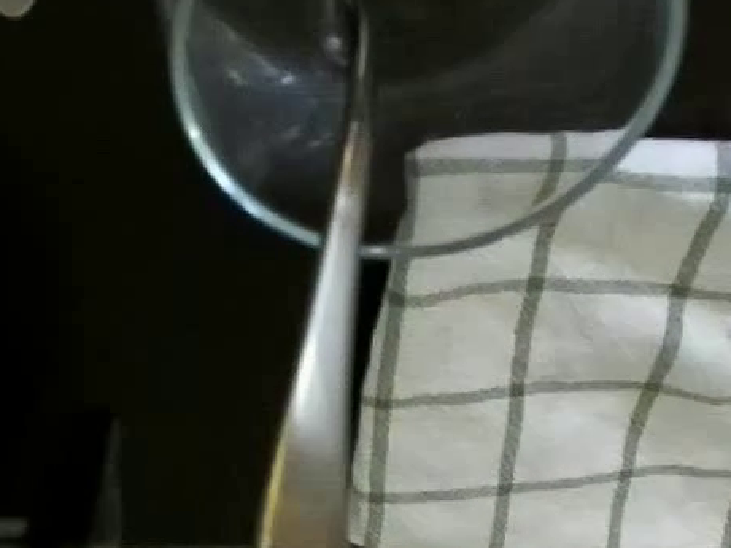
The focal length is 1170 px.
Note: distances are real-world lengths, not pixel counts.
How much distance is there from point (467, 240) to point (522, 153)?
0.03m

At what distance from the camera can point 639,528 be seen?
380 millimetres

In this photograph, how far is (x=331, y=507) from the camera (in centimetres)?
15.9

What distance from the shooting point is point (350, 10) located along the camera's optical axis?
20.8 centimetres

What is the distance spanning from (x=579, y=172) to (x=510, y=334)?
5.4 cm

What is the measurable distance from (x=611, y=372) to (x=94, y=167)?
15.6cm

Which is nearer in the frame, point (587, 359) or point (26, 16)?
point (26, 16)

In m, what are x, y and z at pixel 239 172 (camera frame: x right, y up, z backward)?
(-0.019, 0.015, -0.176)

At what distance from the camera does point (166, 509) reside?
0.39 meters

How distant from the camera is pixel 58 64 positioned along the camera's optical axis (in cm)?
27.9

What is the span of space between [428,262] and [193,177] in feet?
0.22

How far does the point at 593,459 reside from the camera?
361 mm

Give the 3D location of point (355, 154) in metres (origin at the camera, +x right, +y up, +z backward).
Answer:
(-0.002, 0.019, -0.186)

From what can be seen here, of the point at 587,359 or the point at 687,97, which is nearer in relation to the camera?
the point at 687,97

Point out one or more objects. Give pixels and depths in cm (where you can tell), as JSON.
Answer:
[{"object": "white checked cloth", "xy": [707, 372], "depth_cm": 34.0}, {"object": "fork", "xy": [328, 307], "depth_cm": 17.4}, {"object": "glass", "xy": [550, 69]}]

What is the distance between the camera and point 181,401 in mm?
360

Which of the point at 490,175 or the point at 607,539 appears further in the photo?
the point at 607,539

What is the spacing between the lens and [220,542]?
40.9cm
